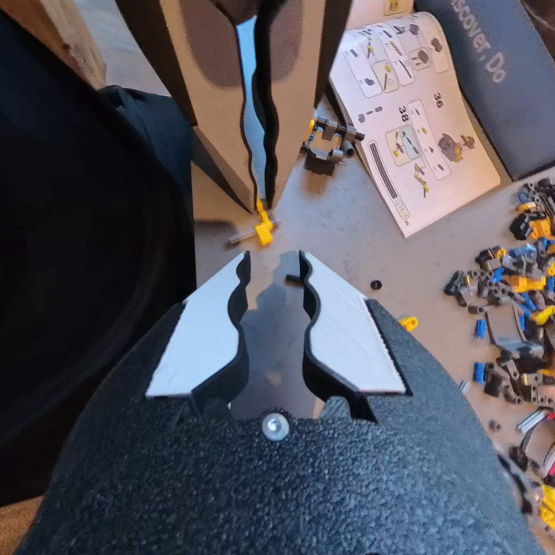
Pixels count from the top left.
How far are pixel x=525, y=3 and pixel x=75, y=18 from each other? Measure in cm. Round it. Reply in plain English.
The estimated distance from pixel x=75, y=18 to pixel x=525, y=3 is 103 cm.

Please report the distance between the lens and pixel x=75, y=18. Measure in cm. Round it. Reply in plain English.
Pixel x=75, y=18 has a depth from the camera of 65 cm.

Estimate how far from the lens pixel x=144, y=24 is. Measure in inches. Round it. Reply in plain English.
The distance from the camera to pixel x=144, y=24 is 3 in.

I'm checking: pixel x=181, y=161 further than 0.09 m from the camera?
yep

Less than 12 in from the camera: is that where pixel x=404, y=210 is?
yep

